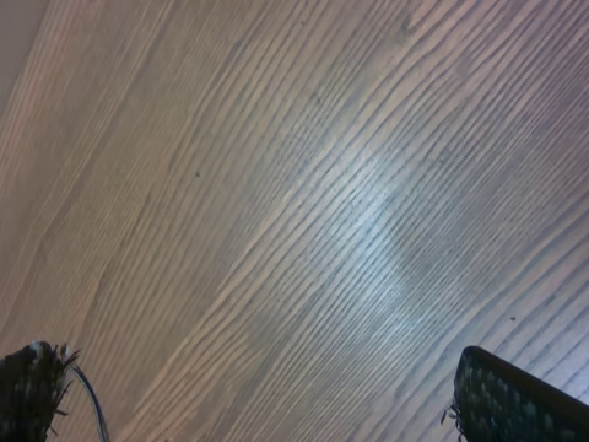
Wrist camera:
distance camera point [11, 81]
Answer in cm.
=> 47 cm
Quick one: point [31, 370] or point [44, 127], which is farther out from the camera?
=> point [44, 127]
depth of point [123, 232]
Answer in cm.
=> 41 cm
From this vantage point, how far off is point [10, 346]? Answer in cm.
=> 48 cm
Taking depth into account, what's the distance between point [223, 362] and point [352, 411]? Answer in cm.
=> 12 cm
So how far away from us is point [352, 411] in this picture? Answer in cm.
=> 32 cm
